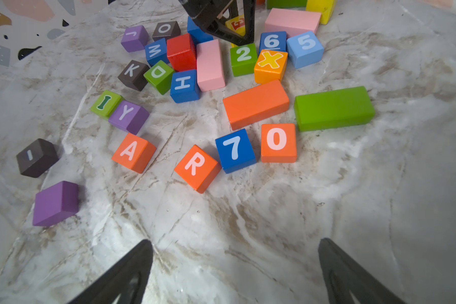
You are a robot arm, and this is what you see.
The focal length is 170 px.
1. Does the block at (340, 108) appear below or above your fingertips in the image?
above
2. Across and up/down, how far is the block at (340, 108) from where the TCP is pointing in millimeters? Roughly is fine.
88 millimeters right, 53 millimeters up
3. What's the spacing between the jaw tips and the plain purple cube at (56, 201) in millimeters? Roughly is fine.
around 180 millimeters
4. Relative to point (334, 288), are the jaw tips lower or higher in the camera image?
higher
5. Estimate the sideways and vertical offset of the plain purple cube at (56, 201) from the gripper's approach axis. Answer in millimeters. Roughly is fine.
168 millimeters left, 22 millimeters down
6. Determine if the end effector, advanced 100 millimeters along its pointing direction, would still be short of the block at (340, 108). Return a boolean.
false
